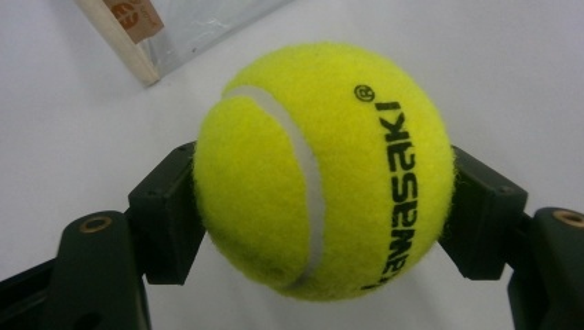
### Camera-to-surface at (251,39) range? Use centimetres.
16.9

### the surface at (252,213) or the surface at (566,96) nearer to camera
surface at (252,213)

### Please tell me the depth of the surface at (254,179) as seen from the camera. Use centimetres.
6.4

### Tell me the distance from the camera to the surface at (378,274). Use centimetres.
6.7

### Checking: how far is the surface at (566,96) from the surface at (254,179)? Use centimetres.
16.3

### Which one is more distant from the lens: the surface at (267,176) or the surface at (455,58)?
surface at (455,58)

